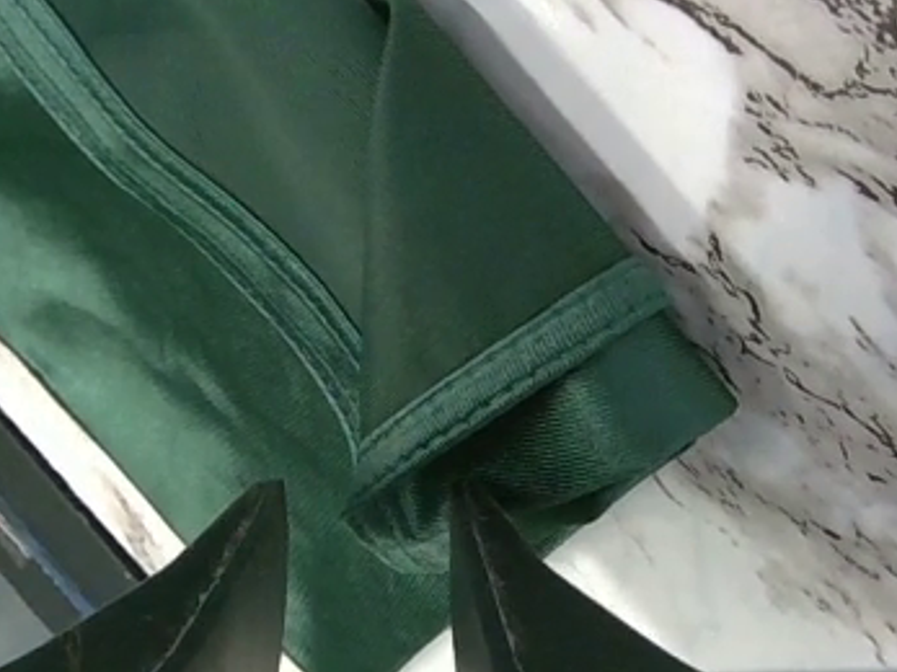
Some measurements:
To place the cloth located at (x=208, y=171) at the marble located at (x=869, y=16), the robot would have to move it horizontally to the right in the image.
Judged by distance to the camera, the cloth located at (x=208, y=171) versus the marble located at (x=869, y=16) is farther.
